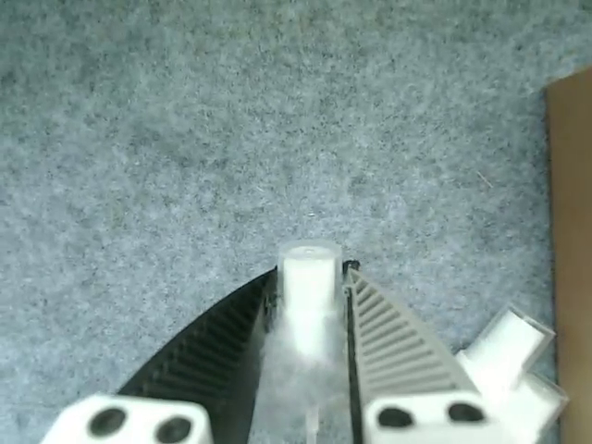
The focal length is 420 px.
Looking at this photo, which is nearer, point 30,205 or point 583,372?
point 583,372

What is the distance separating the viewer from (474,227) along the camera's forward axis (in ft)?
0.494

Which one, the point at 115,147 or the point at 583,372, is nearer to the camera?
the point at 583,372

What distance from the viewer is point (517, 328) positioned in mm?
141

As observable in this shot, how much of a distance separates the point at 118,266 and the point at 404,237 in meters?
0.113

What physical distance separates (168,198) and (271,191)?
4.0 cm

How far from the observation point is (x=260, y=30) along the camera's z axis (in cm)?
14.6

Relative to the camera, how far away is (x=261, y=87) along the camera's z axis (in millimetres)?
150

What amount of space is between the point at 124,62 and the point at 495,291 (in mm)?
160

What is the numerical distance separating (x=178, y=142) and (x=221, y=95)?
0.024m

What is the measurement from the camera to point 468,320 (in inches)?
6.18

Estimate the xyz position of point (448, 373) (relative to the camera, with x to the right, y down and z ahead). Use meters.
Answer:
(0.031, 0.031, 0.085)

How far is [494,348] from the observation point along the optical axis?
0.143m

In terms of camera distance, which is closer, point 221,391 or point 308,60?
point 221,391

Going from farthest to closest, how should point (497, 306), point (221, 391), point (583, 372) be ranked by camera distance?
point (497, 306) > point (583, 372) > point (221, 391)

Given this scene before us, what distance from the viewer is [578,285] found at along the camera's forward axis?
132 mm

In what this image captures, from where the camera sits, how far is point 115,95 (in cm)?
15.7

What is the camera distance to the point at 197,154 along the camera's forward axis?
0.157m

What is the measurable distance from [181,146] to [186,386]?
0.096 m

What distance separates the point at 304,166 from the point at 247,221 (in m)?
0.030

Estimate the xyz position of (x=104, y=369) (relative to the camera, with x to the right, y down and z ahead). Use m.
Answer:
(-0.081, 0.063, 0.179)

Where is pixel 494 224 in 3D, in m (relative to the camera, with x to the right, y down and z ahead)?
(0.071, 0.001, 0.150)

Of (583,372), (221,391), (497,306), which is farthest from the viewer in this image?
(497,306)
